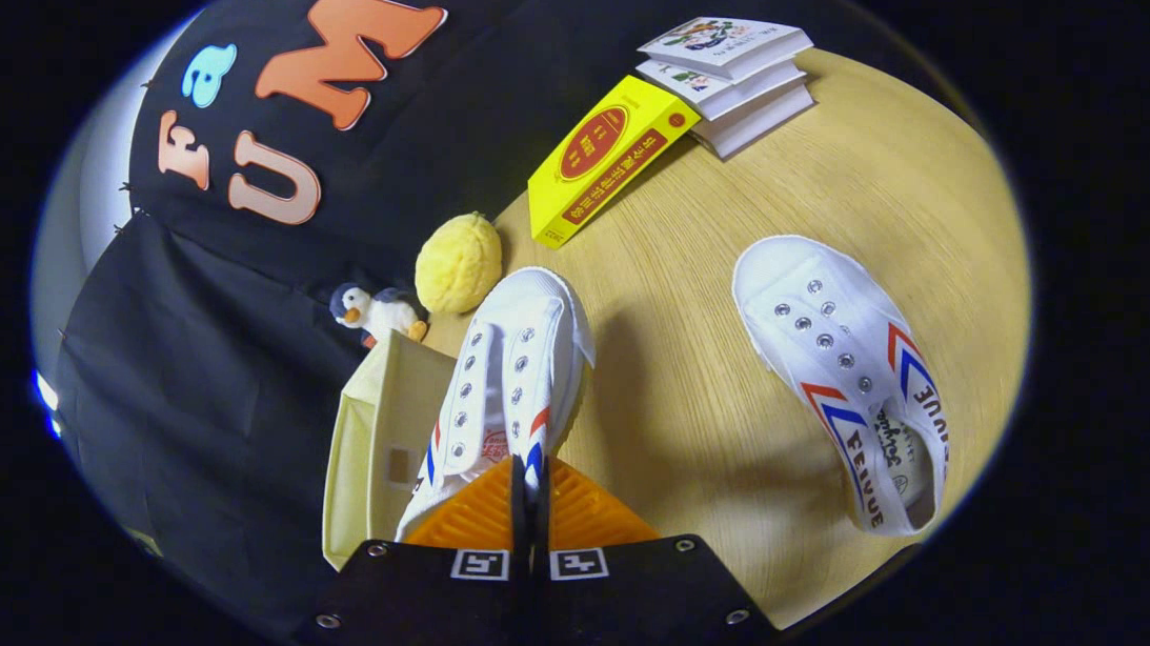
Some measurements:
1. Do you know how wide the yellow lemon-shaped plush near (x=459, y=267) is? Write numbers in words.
Five inches
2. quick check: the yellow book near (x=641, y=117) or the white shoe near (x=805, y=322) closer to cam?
The white shoe
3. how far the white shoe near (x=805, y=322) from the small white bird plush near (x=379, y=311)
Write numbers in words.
Twenty-eight inches
